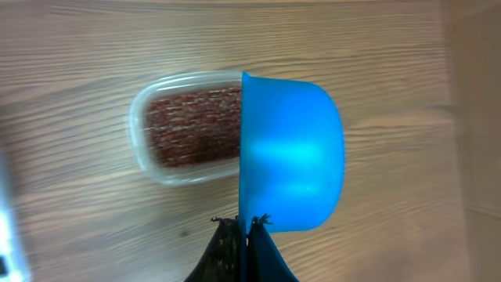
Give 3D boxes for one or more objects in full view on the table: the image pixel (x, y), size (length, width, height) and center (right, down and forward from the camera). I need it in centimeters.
1. clear plastic container: [177, 84], [13.4, 12.7, 7.3], [-7.3, -0.8, 31.2] cm

